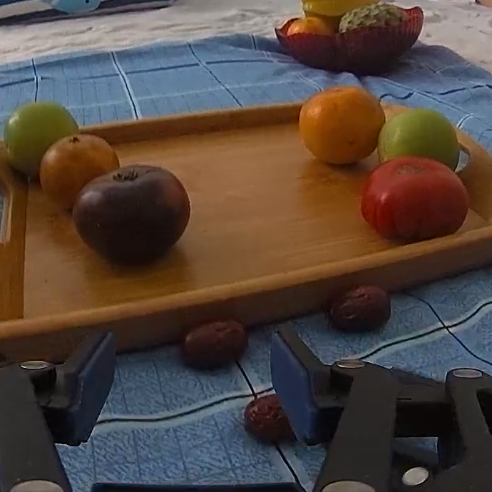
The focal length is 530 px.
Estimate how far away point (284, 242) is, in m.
0.31
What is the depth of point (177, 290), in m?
0.28
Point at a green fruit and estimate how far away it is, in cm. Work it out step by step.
Pixel: (33, 127)
Edges: (8, 159), (61, 105)
Size in pixels = √((61 − 8)² + (159 − 105)²) = 76 px
Actual size ≈ 5.5 cm
Distance = focal length × actual size ÷ size in pixels = 530 × 5.5 ÷ 76 = 38.4 cm
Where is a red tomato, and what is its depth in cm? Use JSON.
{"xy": [413, 201], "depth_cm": 28.4}
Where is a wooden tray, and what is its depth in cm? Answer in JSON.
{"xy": [279, 236], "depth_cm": 31.7}
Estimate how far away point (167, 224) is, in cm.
27.8
